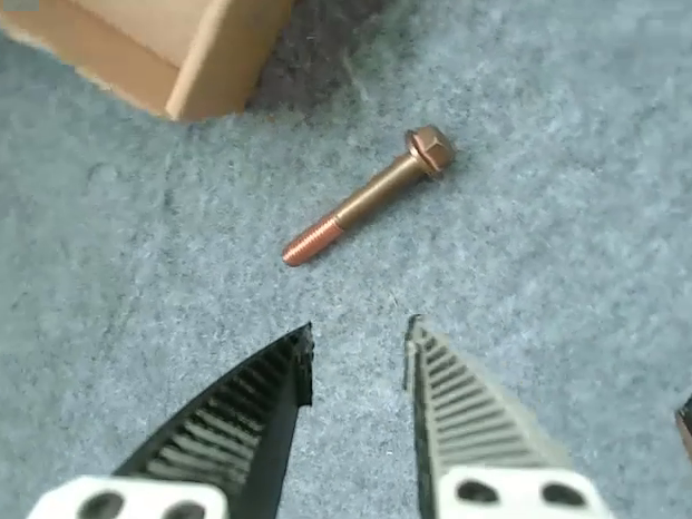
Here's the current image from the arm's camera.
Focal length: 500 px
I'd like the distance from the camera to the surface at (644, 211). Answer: 171 mm
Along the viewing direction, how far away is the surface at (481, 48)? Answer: 164 mm
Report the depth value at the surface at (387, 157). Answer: 182 mm
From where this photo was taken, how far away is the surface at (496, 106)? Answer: 169 mm
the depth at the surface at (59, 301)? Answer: 235 mm
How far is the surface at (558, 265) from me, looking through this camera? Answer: 183 mm
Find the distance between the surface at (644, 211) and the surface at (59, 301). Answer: 246 mm
